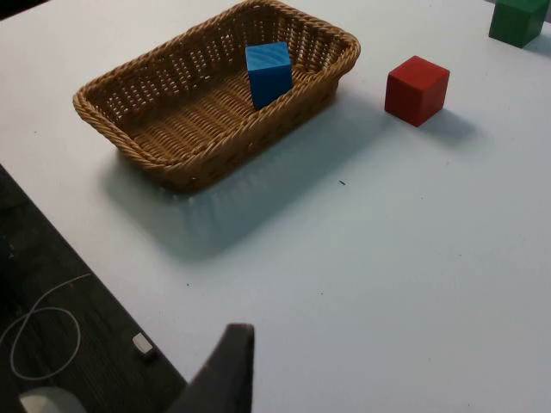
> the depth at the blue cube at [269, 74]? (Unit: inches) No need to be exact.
Close to 24 in.
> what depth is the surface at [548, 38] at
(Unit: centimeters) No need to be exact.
Close to 70 cm.
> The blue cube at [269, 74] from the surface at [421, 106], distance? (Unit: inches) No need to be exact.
About 7 in.
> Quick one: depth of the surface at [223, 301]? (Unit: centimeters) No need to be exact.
Its depth is about 46 cm.
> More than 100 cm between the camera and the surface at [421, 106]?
no
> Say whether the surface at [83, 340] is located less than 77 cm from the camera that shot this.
no
